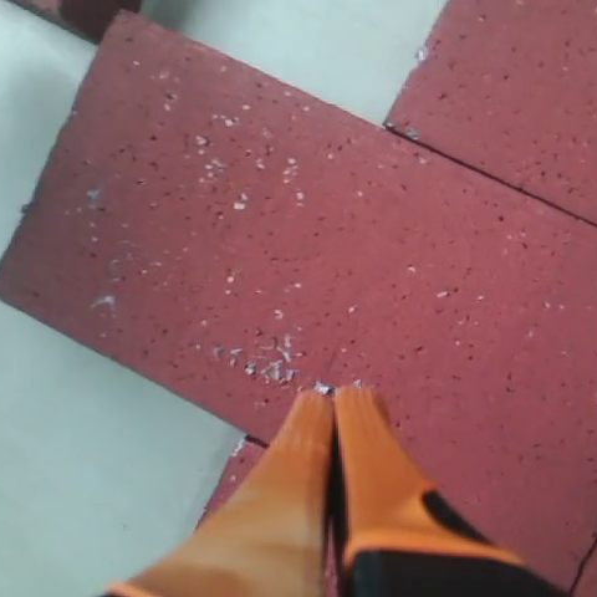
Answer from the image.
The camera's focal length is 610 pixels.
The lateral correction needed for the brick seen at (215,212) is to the left.
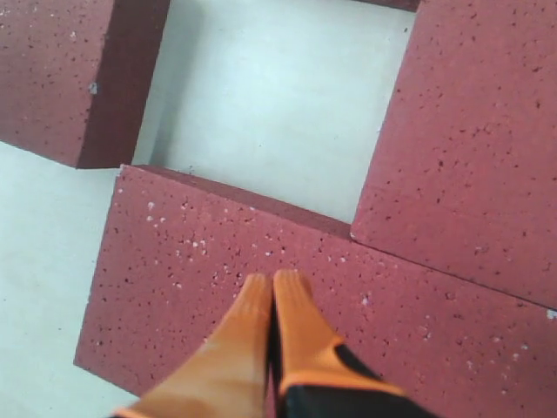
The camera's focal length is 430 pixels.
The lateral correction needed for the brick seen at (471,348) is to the right.
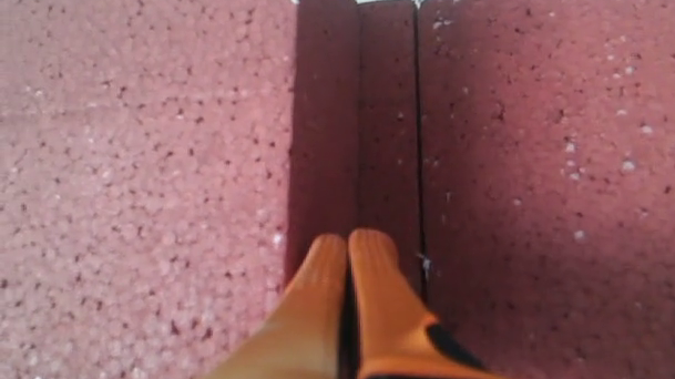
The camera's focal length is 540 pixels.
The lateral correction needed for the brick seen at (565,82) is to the right.
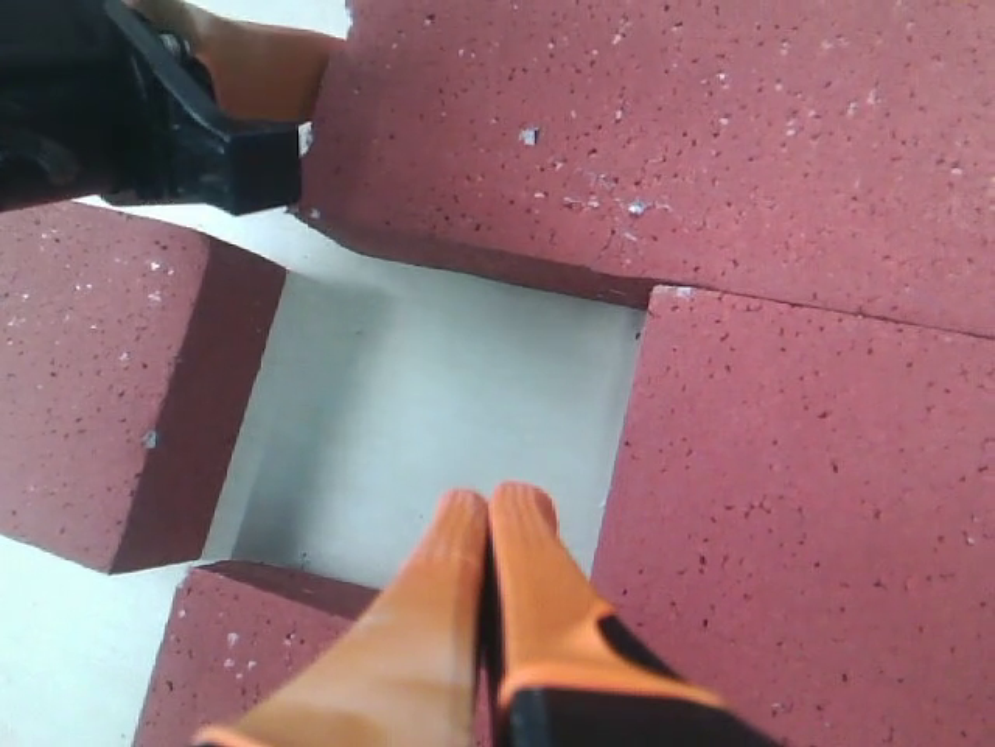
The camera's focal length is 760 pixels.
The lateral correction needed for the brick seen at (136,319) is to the left.
